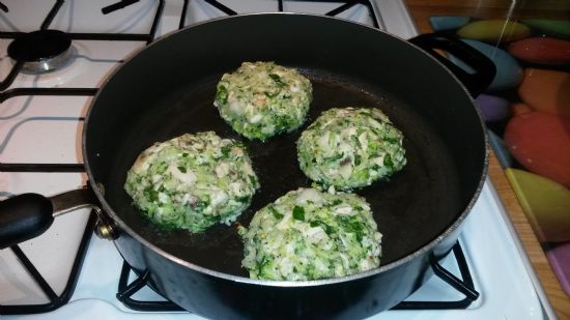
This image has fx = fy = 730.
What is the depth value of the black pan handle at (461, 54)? 58.8 centimeters
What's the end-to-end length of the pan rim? 24.5 centimeters
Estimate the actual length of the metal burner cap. 5.7 centimeters
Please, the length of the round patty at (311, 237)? 9.3 centimeters
